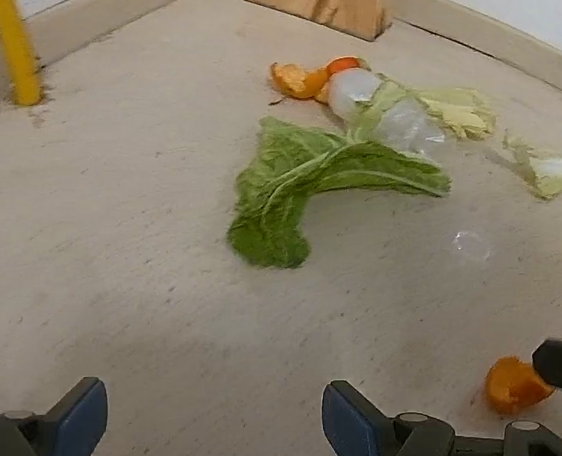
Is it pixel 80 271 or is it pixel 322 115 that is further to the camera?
pixel 322 115

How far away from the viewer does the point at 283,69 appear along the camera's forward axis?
14.31 inches

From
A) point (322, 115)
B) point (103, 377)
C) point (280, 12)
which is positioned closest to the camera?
point (103, 377)

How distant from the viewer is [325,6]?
47.4cm

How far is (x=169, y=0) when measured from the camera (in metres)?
0.48

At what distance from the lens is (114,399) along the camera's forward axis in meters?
0.18

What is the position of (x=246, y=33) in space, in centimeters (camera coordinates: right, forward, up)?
(-2.7, 44.4, 17.6)

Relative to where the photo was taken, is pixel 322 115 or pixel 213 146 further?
pixel 322 115

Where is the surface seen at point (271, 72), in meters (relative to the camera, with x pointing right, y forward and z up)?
(-0.005, 0.359, 0.111)

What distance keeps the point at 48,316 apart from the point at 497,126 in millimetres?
368

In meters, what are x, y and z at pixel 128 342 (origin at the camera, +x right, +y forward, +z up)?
(-0.062, 0.203, -0.047)

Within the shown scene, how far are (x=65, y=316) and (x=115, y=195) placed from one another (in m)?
0.08

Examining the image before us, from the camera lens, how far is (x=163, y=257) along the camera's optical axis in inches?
9.45

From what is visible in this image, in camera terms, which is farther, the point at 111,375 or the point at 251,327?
the point at 251,327

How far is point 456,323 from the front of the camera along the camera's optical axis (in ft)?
0.79

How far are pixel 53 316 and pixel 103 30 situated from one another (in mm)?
295

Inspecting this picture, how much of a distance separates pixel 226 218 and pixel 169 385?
101 mm

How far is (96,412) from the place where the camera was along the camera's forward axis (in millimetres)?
119

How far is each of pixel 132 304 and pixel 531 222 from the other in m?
0.26

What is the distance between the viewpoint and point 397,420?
105 millimetres

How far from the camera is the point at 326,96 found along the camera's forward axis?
0.36 m

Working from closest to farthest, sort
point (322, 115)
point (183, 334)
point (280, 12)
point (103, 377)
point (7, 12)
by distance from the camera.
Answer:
point (103, 377) → point (183, 334) → point (7, 12) → point (322, 115) → point (280, 12)

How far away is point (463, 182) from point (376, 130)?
0.07 metres
